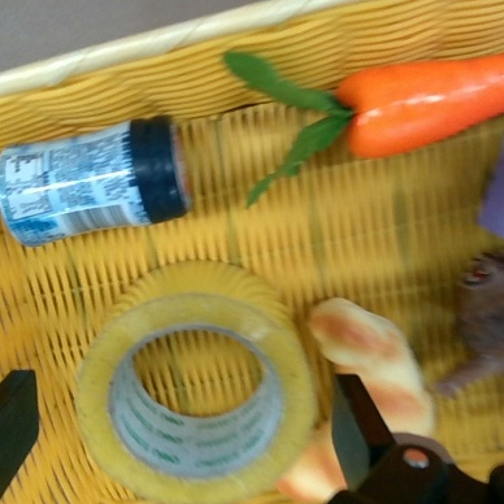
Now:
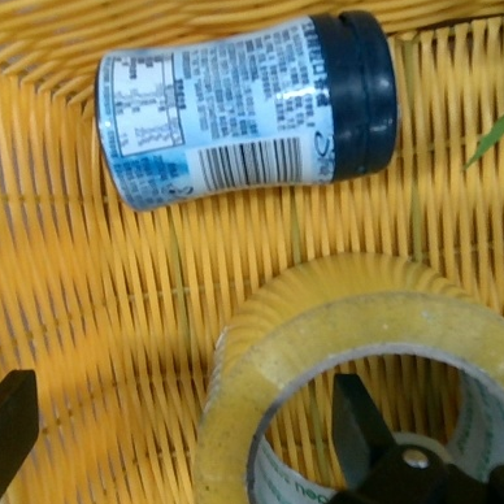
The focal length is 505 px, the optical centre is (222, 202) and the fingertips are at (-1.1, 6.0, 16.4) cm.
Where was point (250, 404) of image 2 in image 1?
[105, 363]
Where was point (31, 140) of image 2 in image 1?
out of view
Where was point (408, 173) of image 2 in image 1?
[222, 206]
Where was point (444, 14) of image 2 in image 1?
[234, 104]
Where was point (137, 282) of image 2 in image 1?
[46, 285]
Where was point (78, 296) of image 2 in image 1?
[5, 298]
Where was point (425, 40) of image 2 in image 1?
[226, 119]
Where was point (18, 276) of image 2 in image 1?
out of view
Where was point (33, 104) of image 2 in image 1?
out of view
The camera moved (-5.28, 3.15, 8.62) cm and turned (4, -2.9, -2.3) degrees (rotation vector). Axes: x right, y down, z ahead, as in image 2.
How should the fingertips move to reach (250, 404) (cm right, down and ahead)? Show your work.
In image 1: (105, 363)
Lens distortion: small
Without the rotation = (105, 363) rotated by (-4, 2.9, 2.3) degrees = (122, 396)
Shift in x = 122 - 250 = -128 px
Pixels from centre = 122 - 222 = -100 px
Depth = (focal length * move right - pixels from centre * move ahead) / shift = (505 * (-5.28) - (-100) * 8.62) / (-128) = (-2666.4 - (-862)) / (-128) = -1804.4 / (-128) = 14.1 cm
Right of the camera = (x - centre x) * depth / focal length = (250 - 222) * 14.1 / 505 = 0.8 cm
Down from the camera = (y - centre y) * depth / focal length = (404 - 202) * 14.1 / 505 = 5.6 cm
From the fingertips = (right, down, depth) - fingertips = (0.8, 5.6, 14.1) - (-1.1, 6.0, 16.4) = (1.9, -0.4, -2.3) cm
If I closed now, would that point be between the fingertips? yes
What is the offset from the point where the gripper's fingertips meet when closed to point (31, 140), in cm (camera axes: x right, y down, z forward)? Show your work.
In image 1: out of view, so can't triangulate
Depth ~ 16.6 cm
Right of the camera = (x - centre x) * depth / focal length = (31 - 222) * 16.6 / 505 = -6.3 cm
Down from the camera = (y - centre y) * depth / focal length = (140 - 202) * 16.6 / 505 = -2.0 cm
From the fingertips = (right, down, depth) - fingertips = (-6.3, -2.0, 16.6) - (-1.1, 6.0, 16.4) = (-5.2, -8.0, 0.2) cm
If I closed now, would that point be between the fingertips? no
